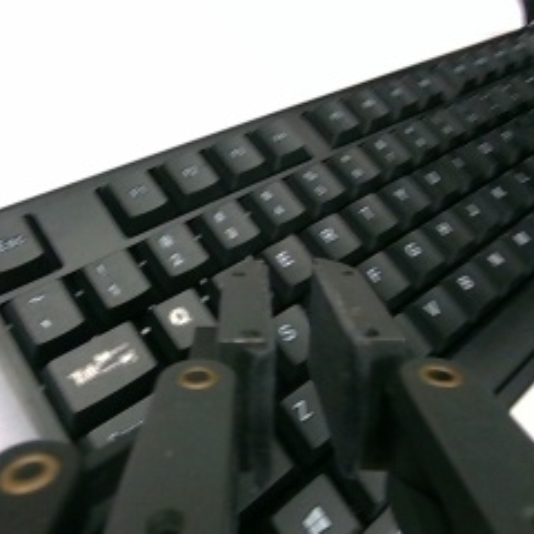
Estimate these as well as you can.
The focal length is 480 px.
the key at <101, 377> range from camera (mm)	113
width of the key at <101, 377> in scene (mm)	24
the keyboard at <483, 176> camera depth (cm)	19
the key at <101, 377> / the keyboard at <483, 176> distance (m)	0.16
